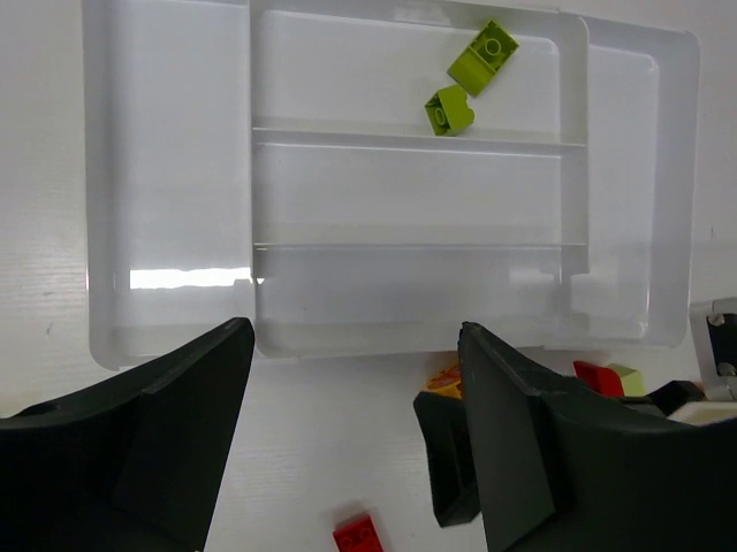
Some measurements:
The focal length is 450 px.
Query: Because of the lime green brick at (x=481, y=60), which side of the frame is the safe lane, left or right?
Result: Left
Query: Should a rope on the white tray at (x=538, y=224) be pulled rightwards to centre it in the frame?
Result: No
